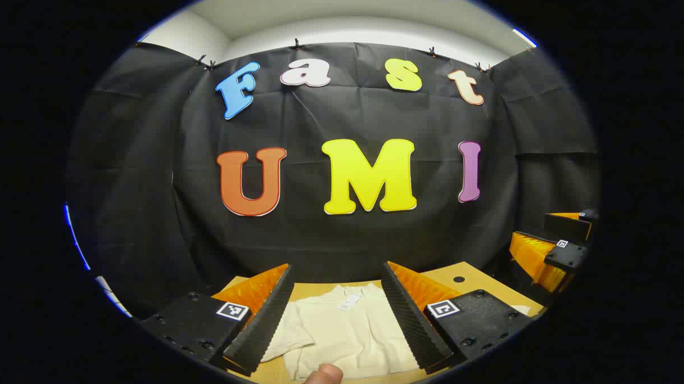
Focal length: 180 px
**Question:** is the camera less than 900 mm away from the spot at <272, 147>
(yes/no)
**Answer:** yes

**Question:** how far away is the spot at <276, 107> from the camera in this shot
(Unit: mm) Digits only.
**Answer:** 623

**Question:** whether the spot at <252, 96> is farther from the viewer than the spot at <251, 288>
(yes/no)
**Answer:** yes

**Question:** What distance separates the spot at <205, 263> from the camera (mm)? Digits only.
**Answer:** 621

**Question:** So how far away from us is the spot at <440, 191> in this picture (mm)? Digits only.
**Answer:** 644

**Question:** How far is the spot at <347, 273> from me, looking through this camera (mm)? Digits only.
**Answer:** 638

